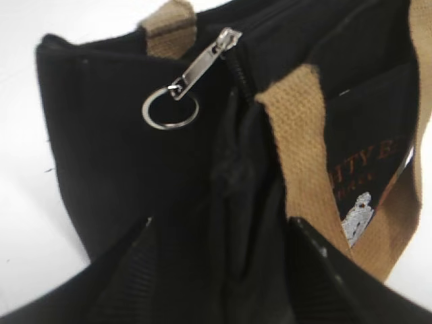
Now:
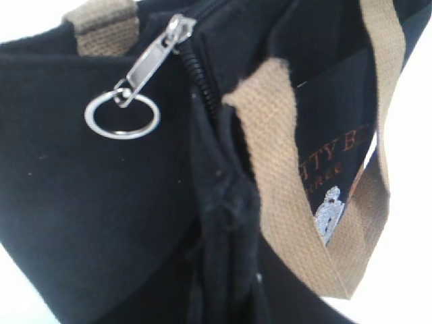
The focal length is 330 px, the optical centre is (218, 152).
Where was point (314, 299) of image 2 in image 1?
on the gripper
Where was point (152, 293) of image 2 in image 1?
on the gripper
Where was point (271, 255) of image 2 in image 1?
on the gripper
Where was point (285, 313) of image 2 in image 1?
on the gripper
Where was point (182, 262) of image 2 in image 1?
on the gripper
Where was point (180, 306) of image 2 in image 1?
on the gripper
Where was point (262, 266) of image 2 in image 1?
on the gripper
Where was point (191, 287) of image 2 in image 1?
on the gripper
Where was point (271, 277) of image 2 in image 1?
on the gripper
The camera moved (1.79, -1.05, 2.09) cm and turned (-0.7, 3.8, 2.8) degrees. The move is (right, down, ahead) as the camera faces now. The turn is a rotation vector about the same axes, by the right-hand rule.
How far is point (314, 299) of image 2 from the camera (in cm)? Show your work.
Same point in image 1: it moves with the camera, so can't triangulate
Depth ≈ 7.1 cm
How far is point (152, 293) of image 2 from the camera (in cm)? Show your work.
Same point in image 1: it moves with the camera, so can't triangulate
Depth ≈ 7.2 cm
